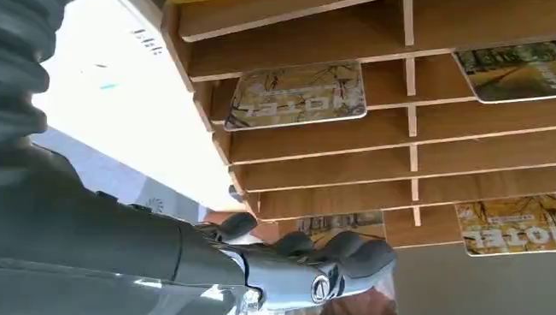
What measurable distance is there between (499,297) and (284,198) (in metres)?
0.232

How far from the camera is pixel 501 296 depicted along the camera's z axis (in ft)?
1.060

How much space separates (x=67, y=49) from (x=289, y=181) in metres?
0.158

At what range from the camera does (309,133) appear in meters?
0.205

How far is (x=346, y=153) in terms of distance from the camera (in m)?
0.215

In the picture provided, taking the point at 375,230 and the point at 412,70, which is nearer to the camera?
the point at 412,70

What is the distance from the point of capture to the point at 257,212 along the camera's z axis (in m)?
0.242

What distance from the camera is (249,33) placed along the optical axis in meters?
0.174

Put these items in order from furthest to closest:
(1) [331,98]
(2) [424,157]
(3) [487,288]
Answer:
1. (3) [487,288]
2. (2) [424,157]
3. (1) [331,98]

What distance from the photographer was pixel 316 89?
0.146 meters

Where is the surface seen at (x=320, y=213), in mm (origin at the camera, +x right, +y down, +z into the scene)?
(27, 35, 234)

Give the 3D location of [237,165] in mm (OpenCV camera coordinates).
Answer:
(-23, 4, 215)

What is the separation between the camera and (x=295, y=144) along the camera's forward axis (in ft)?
0.670

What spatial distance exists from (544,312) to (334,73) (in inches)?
12.09

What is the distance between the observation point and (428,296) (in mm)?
341

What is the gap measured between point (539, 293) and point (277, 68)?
321 millimetres

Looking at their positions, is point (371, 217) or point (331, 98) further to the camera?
point (371, 217)
